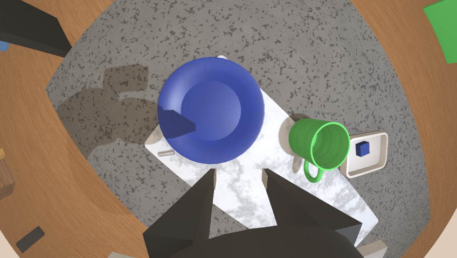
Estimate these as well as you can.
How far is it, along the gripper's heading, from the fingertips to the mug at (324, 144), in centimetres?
Something like 20.8 cm.
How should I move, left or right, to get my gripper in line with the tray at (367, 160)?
Right, no doubt.
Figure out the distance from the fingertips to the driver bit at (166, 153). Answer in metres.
It's 0.247 m.
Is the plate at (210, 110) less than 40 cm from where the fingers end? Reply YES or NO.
YES.
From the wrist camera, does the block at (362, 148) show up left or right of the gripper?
Right, I think.
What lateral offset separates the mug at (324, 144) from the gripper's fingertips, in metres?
Should be 0.193 m to the right.
